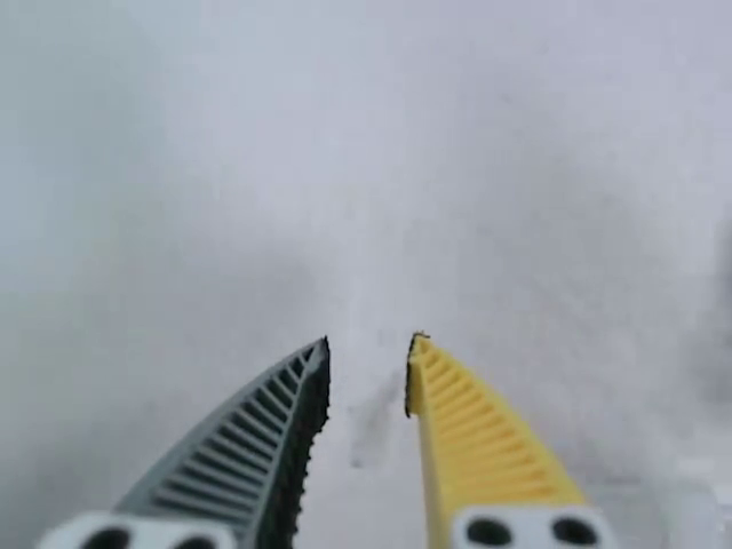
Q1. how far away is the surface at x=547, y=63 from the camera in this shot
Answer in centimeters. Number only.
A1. 23.1

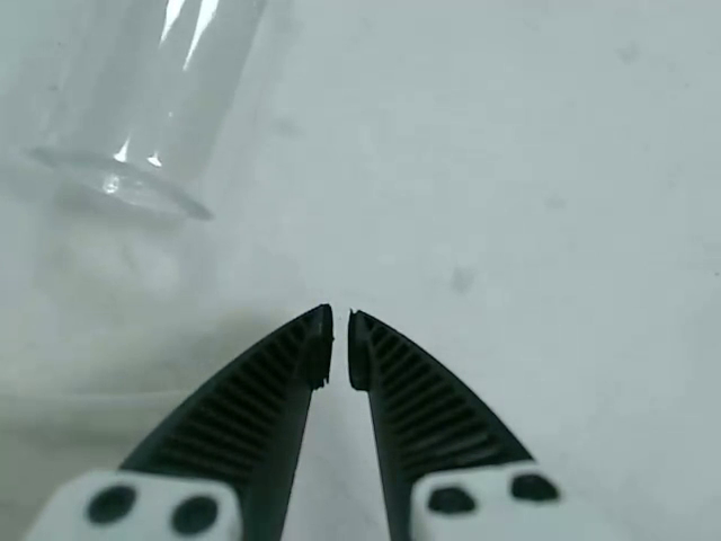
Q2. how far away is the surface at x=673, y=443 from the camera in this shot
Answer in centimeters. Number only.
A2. 18.1

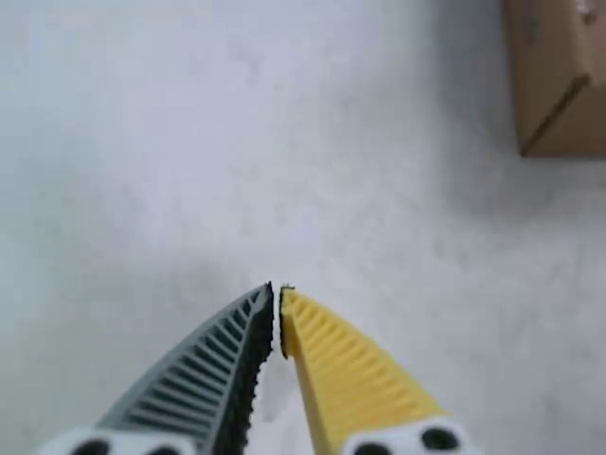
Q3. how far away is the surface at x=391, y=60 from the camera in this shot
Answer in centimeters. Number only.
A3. 19.9

